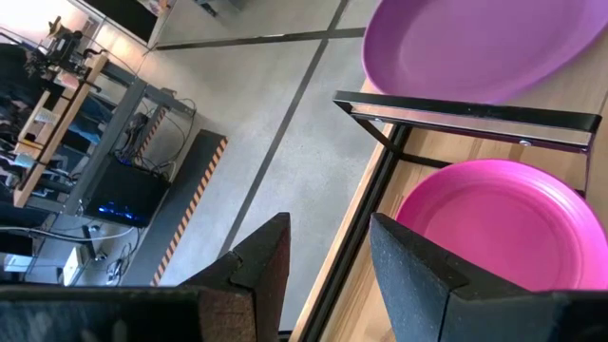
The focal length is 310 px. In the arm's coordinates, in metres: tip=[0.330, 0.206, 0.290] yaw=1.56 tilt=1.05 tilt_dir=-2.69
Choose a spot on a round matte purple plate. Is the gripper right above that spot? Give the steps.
Round matte purple plate: at (457, 50)
Where the gripper would land: (497, 310)
Gap right in the picture ≈ 0.053 m (measured parallel to the ground, though from here the point appears left of the landing spot)
Gap up in the picture ≈ 0.202 m
Picture right, in the arm's axes = (cos(yaw), sin(yaw)) = (cos(1.56), sin(1.56)) = (0.011, 1.000)
Picture up, in the arm's axes = (-sin(yaw), cos(yaw)) = (-1.000, 0.011)
Move = gap right * picture right + gap up * picture up = 0.053 * (0.011, 1.000) + 0.202 * (-1.000, 0.011) = (-0.201, 0.055) m
New position = tip + move = (0.330, 0.206) + (-0.201, 0.055) = (0.129, 0.261) m
Length of the move = sqrt((-0.201)^2 + 0.055^2) = 0.208 m
Lined up (within 0.02 m)? 0.208 >= 0.02, so no
